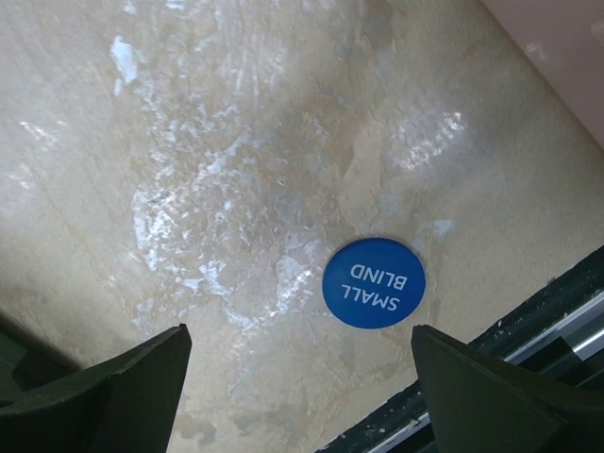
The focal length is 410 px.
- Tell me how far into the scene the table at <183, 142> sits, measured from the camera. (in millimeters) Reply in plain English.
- Along the camera's viewing axis, the table at <183, 142> is 173 mm out.
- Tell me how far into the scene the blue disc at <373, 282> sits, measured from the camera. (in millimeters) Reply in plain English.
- Along the camera's viewing axis, the blue disc at <373, 282> is 193 mm out.
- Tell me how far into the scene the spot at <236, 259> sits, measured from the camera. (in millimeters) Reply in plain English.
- Along the camera's viewing axis, the spot at <236, 259> is 194 mm out.
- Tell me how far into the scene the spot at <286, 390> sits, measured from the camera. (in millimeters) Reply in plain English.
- Along the camera's viewing axis, the spot at <286, 390> is 226 mm out.
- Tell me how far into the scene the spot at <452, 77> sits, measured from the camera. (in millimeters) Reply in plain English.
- Along the camera's viewing axis, the spot at <452, 77> is 160 mm out.
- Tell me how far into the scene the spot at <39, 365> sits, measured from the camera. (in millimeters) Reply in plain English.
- Along the camera's viewing axis, the spot at <39, 365> is 208 mm out.
